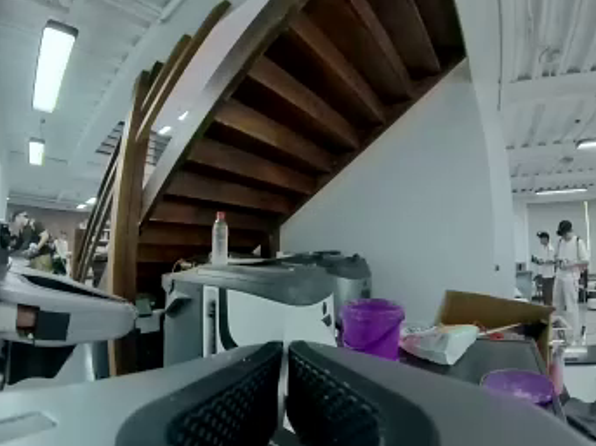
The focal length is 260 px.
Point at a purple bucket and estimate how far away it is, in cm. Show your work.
Pixel: (374, 325)
Edge pixels: (342, 322), (401, 331)
Span in the image = sqrt((401 - 342)^2 + (331 - 322)^2) = 60 px
Actual span: about 14.4 cm
Distance from the camera = focal length * actual span / span in the image = 260 * 14.4 / 60 = 62.4 cm
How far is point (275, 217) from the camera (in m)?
2.410
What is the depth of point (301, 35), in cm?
103.2
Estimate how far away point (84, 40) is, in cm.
139.7
